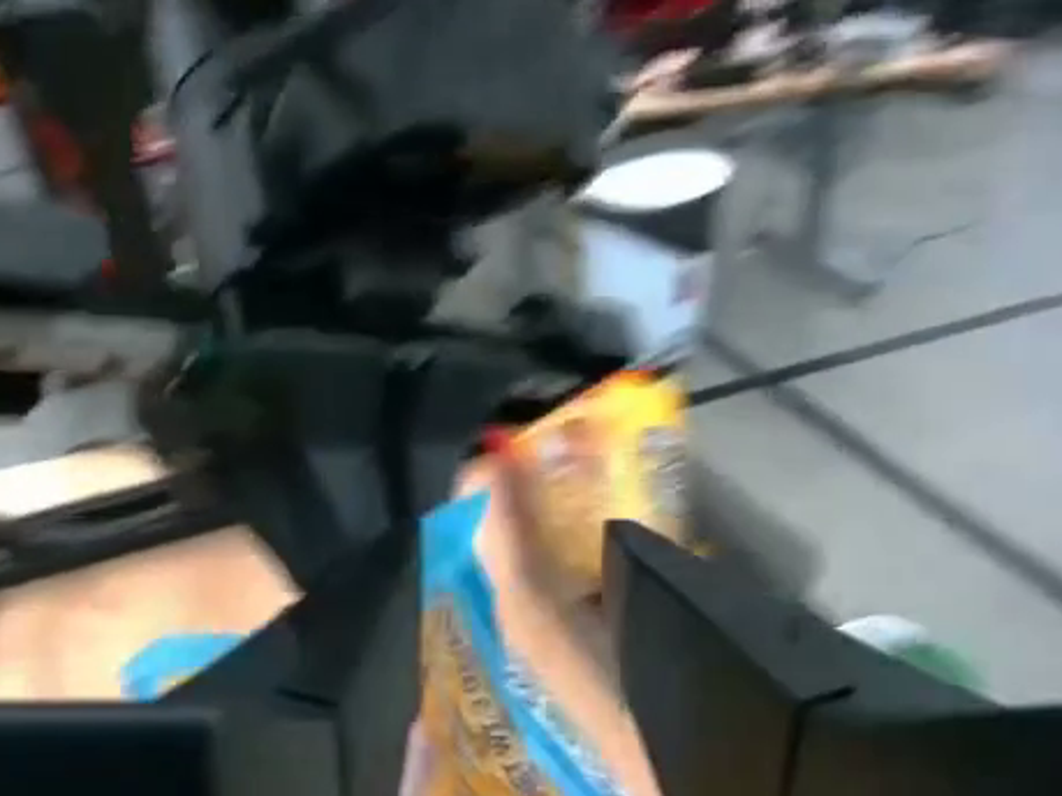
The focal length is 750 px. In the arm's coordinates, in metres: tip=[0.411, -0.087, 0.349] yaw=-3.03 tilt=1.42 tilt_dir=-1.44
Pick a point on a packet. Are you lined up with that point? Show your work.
Packet: pixel (598, 459)
Going straight down, the gripper lands at: (524, 699)
Offset right in the picture ≈ 0.073 m
Offset up in the picture ≈ 0.351 m
Picture right, in the arm's axes = (cos(yaw), sin(yaw)) = (cos(-3.03), sin(-3.03)) = (-0.994, -0.111)
Picture up, in the arm's axes = (-sin(yaw), cos(yaw)) = (0.111, -0.994)
Move = offset right × picture right + offset up × picture up = 0.073 × (-0.994, -0.111) + 0.351 × (0.111, -0.994) = (-0.034, -0.357) m
Goal = tip + move = (0.411, -0.087) + (-0.034, -0.357) = (0.377, -0.444) m
Distance to move = √((-0.034)² + (-0.357)²) = 0.359 m
Lined up (within 0.02 m)? 0.359 ≥ 0.02, so no
